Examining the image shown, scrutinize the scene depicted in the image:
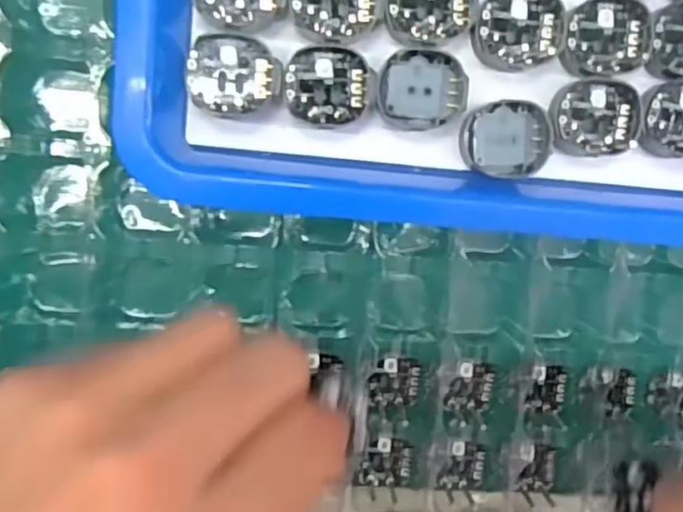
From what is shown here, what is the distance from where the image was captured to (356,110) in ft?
0.665

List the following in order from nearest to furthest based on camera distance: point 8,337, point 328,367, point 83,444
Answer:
1. point 83,444
2. point 8,337
3. point 328,367

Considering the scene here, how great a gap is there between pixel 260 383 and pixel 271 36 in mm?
107

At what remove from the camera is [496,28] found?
0.660ft

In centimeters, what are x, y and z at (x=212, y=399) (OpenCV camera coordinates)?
(-2.7, 3.1, 14.1)

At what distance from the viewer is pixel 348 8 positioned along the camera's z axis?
0.647 feet

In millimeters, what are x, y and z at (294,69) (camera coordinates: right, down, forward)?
(-14, -57, 199)

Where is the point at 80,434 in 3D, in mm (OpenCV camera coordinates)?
(-52, 36, 134)

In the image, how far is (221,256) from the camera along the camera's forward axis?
223 millimetres

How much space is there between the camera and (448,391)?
254 millimetres

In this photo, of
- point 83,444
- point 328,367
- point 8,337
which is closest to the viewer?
point 83,444

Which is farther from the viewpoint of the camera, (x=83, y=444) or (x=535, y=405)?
(x=535, y=405)

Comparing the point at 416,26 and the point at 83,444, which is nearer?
the point at 83,444

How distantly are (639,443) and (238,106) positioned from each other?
0.636 ft

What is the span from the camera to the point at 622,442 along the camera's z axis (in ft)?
0.795

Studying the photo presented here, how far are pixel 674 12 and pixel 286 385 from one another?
17.2 cm

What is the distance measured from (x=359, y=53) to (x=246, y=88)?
36 mm

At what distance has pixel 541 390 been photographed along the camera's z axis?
255 millimetres

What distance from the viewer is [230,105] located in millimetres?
201

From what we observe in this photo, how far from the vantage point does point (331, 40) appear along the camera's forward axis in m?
0.199

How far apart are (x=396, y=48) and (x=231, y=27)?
50 mm

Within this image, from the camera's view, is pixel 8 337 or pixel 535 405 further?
pixel 535 405
